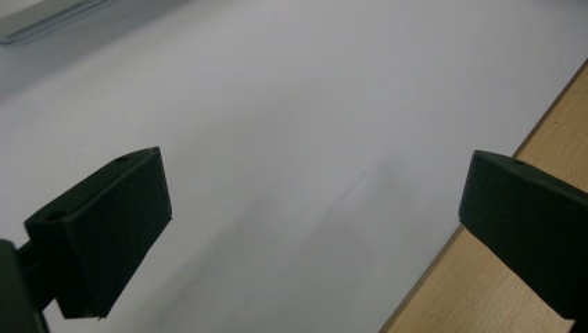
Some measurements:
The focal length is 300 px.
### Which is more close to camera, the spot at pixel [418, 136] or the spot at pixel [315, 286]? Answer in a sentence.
The nearer one is the spot at pixel [315, 286].

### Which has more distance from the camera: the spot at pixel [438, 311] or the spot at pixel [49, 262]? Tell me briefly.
the spot at pixel [438, 311]

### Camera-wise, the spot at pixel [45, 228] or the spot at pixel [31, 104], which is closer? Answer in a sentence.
It looks like the spot at pixel [45, 228] is nearer.

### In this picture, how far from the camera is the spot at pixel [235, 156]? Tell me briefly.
Depth: 0.15 m.

